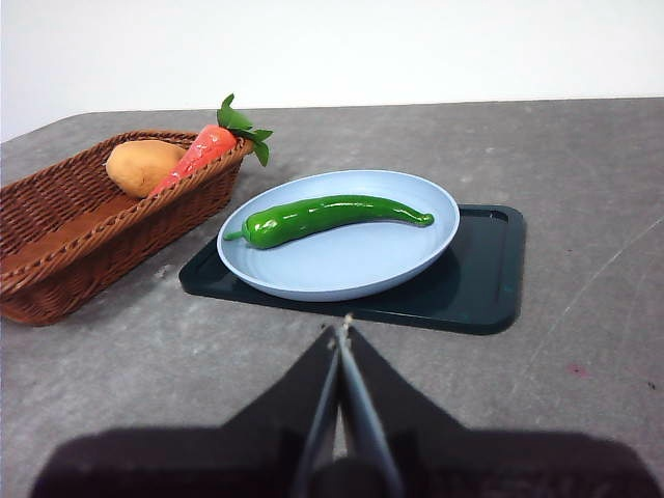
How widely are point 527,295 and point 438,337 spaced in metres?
0.075

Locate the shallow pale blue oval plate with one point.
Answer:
(415, 260)

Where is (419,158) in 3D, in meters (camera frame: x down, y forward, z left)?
(-0.106, 0.556, -0.094)

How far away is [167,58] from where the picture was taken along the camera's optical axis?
82.8cm

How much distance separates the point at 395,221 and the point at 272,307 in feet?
0.458

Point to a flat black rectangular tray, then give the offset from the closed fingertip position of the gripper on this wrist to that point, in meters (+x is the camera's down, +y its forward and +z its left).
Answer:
(488, 281), offset (-0.005, 0.215, -0.106)

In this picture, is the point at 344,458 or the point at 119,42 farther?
the point at 119,42

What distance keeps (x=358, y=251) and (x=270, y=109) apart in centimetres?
52.0

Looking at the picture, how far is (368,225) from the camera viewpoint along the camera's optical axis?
16.53 inches

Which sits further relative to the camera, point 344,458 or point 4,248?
point 4,248

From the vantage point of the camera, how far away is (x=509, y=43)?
65.2 cm

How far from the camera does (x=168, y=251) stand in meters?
0.438

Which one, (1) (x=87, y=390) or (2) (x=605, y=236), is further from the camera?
(2) (x=605, y=236)

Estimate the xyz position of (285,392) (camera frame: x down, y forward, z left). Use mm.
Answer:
(28, 90, 10)

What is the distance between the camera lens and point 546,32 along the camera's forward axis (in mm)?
632

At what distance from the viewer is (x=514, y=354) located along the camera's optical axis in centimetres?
28.2

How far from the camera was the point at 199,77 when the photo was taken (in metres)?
0.831

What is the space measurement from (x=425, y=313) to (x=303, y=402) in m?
0.238

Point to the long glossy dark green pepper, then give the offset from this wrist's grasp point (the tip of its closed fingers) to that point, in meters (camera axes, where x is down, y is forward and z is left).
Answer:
(327, 217), offset (-0.056, 0.285, 0.012)

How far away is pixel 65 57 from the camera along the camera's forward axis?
882mm
